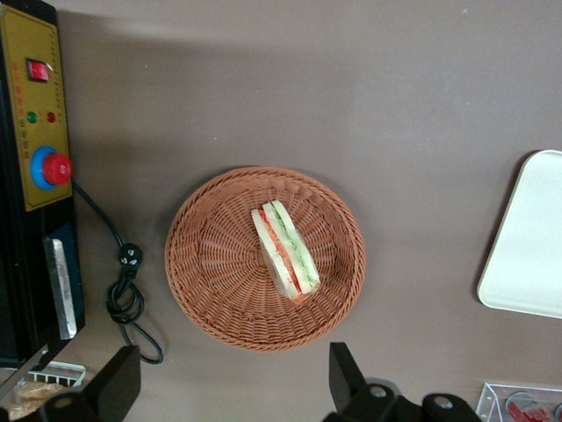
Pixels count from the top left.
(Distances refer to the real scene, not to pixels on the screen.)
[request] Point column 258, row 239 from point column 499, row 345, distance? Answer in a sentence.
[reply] The distance separating point column 258, row 239 and point column 499, row 345 is roughly 46.8 cm.
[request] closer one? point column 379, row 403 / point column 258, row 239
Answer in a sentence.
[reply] In this photo, of point column 379, row 403 and point column 258, row 239, the one closer to the camera is point column 379, row 403.
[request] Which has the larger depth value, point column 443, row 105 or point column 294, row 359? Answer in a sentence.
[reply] Of point column 443, row 105 and point column 294, row 359, the more remote from the camera is point column 294, row 359.
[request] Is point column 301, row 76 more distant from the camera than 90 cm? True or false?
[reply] False
